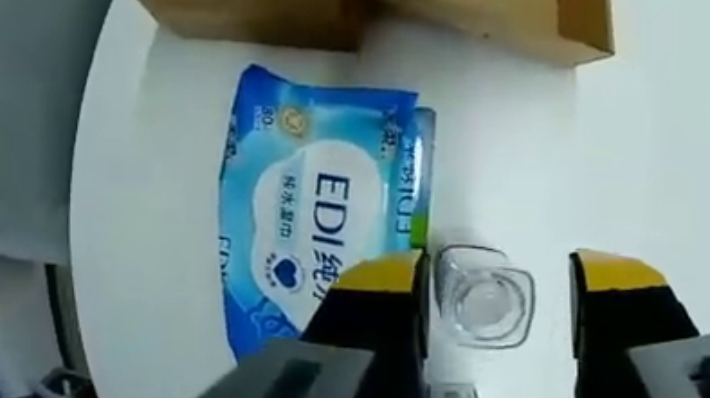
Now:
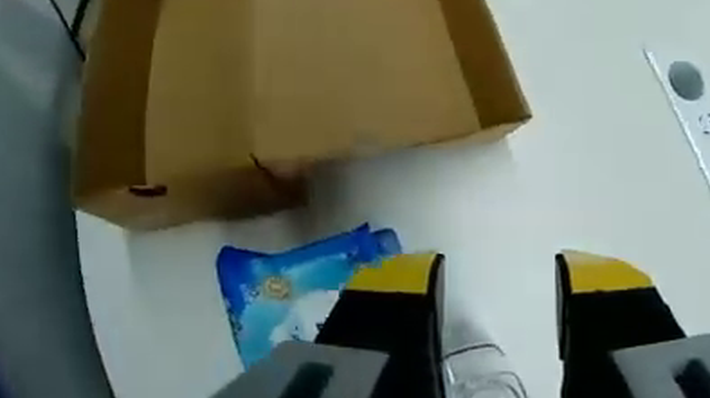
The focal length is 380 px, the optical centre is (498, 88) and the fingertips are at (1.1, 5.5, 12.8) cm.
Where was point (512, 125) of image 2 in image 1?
[589, 53]
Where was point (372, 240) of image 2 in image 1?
[411, 110]
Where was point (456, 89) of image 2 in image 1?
out of view
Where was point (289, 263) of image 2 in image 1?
[317, 100]
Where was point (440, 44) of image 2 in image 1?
out of view
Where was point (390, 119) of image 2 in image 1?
out of view
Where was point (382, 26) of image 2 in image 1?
out of view
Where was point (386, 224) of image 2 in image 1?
[428, 102]
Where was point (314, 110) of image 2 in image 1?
out of view
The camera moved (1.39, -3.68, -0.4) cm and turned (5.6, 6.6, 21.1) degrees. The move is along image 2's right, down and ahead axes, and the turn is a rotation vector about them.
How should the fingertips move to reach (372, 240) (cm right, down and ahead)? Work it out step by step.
Same point in image 1: (411, 110)
Lens distortion: too large to triangulate
Depth ≈ 19.0 cm
Right of the camera ≈ -7.0 cm
Down from the camera ≈ 8.4 cm
From the fingertips = (right, down, depth) − fingertips = (-7.0, 8.4, 19.0) − (1.1, 5.5, 12.8) = (-8.1, 2.9, 6.2) cm
Would the fingertips close on that exact spot? no
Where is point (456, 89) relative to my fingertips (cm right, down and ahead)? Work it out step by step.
Same point in image 1: out of view, so can't triangulate
Depth ≈ 26.6 cm
Right of the camera = (x − centre x) × depth ÷ focal length = (456 − 498) × 26.6 ÷ 380 = -2.9 cm
Down from the camera = (y − centre y) × depth ÷ focal length = (89 − 88) × 26.6 ÷ 380 = 0.1 cm
From the fingertips = (right, down, depth) − fingertips = (-2.9, 0.1, 26.6) − (1.1, 5.5, 12.8) = (-4.0, -5.4, 13.8) cm
Would the fingertips close on that exact spot? no
